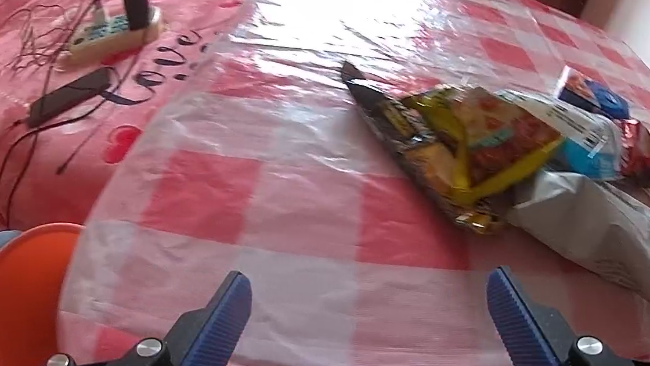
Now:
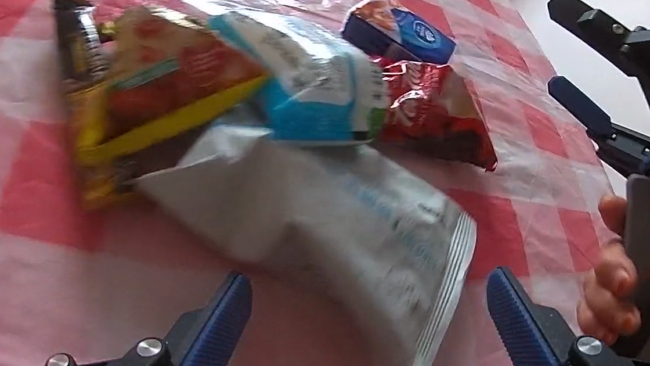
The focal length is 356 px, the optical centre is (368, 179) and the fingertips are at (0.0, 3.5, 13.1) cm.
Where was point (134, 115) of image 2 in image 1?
[491, 167]
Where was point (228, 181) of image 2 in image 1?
[568, 207]
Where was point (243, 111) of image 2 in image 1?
[549, 162]
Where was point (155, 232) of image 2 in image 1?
[507, 249]
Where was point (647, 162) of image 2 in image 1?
out of view
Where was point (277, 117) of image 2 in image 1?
[583, 164]
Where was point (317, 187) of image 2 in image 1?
[617, 205]
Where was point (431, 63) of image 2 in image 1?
[625, 120]
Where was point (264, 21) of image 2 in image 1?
[538, 99]
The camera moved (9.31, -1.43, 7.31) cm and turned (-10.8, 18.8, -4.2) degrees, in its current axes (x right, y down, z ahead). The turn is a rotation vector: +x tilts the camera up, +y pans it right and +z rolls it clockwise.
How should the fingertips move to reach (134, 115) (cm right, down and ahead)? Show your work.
Match in image 1: (491, 167)
Lens distortion: too large to triangulate
Depth ≈ 11.1 cm
Right of the camera ≈ -8.8 cm
Down from the camera ≈ -2.4 cm
From the fingertips = (right, down, depth) − fingertips = (-8.8, -2.4, 11.1) − (0.0, 3.5, 13.1) = (-8.8, -5.9, -2.0) cm
Is that point where the fingertips would close? no
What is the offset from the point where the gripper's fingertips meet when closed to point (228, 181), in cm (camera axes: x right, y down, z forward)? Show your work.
Match in image 1: (568, 207)
Lens distortion: too large to triangulate
Depth ≈ 11.4 cm
Right of the camera ≈ -4.7 cm
Down from the camera ≈ 0.1 cm
From the fingertips = (right, down, depth) − fingertips = (-4.7, 0.1, 11.4) − (0.0, 3.5, 13.1) = (-4.7, -3.4, -1.7) cm
Is that point where the fingertips would close? no
